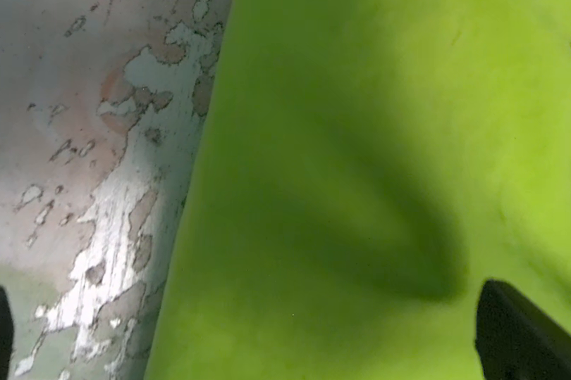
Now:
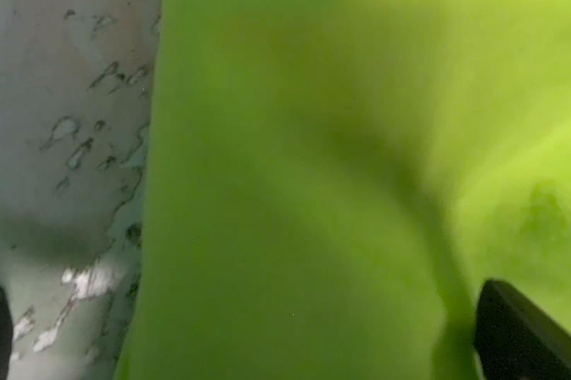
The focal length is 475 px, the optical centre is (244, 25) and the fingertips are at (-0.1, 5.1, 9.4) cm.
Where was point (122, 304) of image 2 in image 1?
[86, 334]
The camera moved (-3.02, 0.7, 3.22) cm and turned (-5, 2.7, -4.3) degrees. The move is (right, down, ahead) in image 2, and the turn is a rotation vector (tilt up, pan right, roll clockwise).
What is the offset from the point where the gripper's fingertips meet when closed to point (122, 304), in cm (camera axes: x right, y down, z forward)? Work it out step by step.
Same point in image 1: (86, 334)
Lens distortion: small
Corrected for the turn = (86, 334) rotated by (5, -2.7, 4.3) degrees = (49, 270)
Shift in x = 49 − 122 = -73 px
Pixels from centre = 49 − 244 = -195 px
Depth = (focal length × move right − pixels from centre × move ahead) / shift = (475 × (-3.02) − (-195) × 3.22) / (-73) = (-1434.5 − (-627.9)) / (-73) = -806.6 / (-73) = 11.0 cm
Right of the camera ≈ -2.8 cm
Down from the camera ≈ 6.0 cm
Offset = (right, down, depth) − fingertips = (-2.8, 6.0, 11.0) − (-0.1, 5.1, 9.4) = (-2.7, 0.9, 1.6) cm
Would closing now pinch that exact spot? maybe
